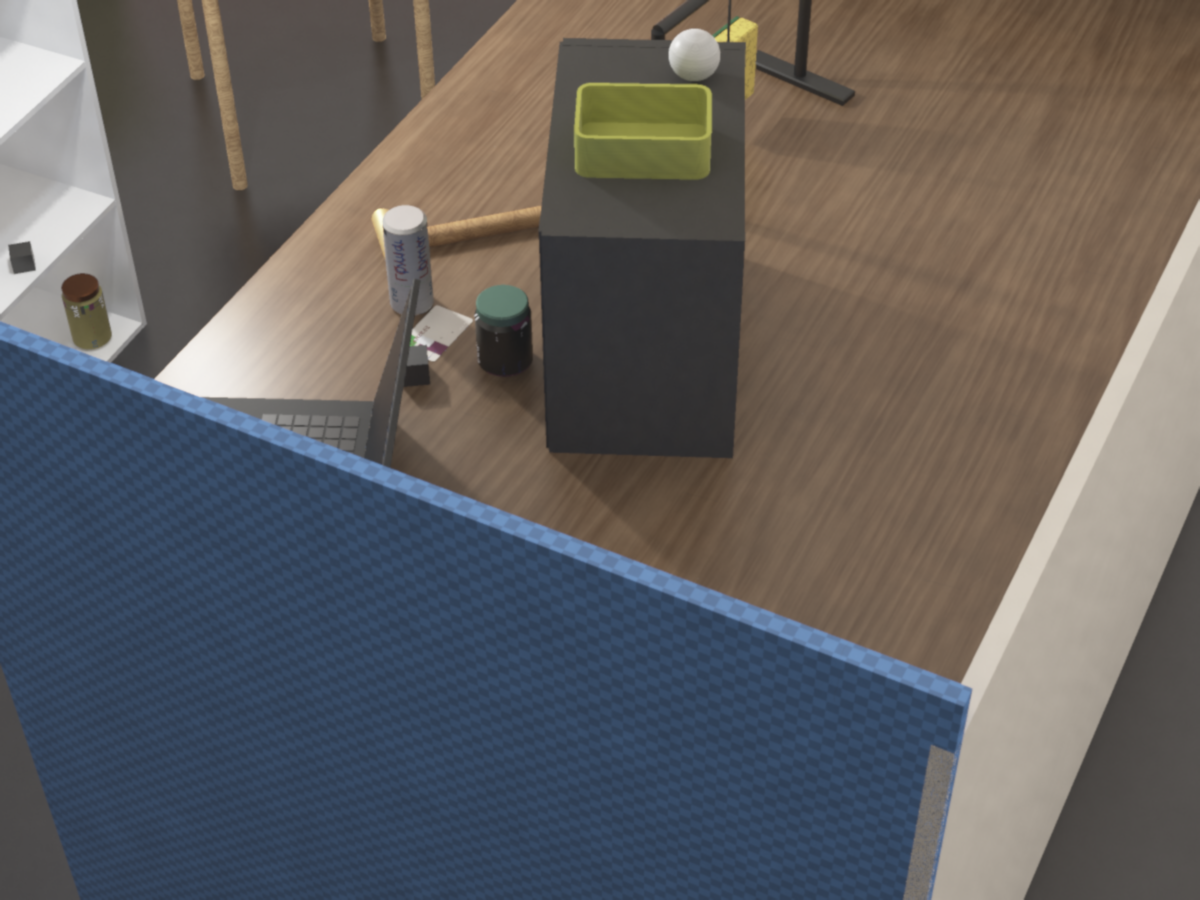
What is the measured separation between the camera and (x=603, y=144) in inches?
84.93

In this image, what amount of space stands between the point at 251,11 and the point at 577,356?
2370 mm

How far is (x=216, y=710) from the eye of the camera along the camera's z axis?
218.9 centimetres

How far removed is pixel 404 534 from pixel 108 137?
2465 mm

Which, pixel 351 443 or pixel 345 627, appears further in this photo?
pixel 351 443

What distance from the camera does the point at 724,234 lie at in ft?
6.958

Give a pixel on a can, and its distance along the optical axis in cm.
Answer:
(407,256), 244.0 cm

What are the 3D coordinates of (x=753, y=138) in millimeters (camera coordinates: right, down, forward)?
(204, -413, 2755)

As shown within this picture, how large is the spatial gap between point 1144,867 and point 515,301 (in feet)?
4.027

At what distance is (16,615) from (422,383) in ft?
1.725

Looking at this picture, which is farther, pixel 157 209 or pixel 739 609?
pixel 157 209

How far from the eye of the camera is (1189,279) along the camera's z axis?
83.29 inches

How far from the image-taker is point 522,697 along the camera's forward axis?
1.895 metres

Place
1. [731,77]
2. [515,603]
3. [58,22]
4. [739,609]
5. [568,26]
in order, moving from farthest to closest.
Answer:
[58,22] → [568,26] → [731,77] → [515,603] → [739,609]

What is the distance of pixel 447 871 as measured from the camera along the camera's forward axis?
7.161ft

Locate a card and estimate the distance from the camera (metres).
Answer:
[439,330], 2.492 metres

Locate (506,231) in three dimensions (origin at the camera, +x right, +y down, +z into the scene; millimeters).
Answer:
(-118, -275, 2609)

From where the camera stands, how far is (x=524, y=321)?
2387 millimetres

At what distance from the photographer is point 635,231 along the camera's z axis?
2.125 m
